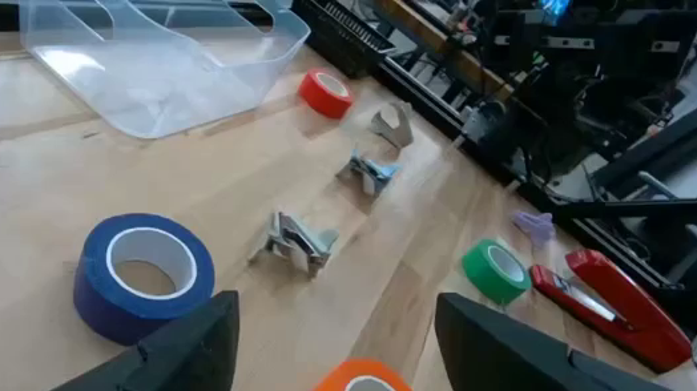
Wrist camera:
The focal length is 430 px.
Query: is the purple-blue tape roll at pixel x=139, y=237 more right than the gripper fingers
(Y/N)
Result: N
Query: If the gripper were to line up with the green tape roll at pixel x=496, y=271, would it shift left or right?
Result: Right
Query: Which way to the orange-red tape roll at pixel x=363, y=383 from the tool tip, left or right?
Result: Right
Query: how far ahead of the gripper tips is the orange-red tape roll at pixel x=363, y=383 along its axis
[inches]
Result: 3.6in
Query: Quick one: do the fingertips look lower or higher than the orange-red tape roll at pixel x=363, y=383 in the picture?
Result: Higher
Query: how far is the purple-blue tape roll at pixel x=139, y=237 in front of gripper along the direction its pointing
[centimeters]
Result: 10.7cm
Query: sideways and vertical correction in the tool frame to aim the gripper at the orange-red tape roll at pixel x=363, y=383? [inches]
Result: Right: 0.9in, down: 3.6in
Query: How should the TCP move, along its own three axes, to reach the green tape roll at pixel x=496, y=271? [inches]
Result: Right: 6.6in, down: 4.1in, forward: 10.3in
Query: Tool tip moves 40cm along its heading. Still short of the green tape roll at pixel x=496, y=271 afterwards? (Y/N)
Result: N
